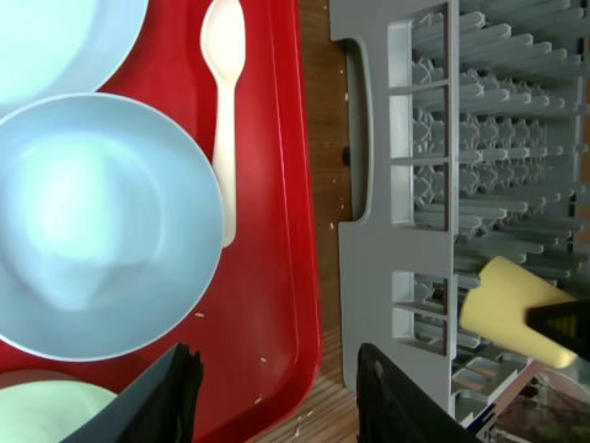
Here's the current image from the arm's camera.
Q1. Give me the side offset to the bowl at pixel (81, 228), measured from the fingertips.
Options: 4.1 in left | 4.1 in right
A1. 4.1 in left

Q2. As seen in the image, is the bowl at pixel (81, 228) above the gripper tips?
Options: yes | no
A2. yes

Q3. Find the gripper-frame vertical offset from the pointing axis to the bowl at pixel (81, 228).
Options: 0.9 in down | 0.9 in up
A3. 0.9 in down

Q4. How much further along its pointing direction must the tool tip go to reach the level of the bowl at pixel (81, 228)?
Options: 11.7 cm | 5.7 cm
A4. 11.7 cm

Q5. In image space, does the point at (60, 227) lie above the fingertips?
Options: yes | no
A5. yes

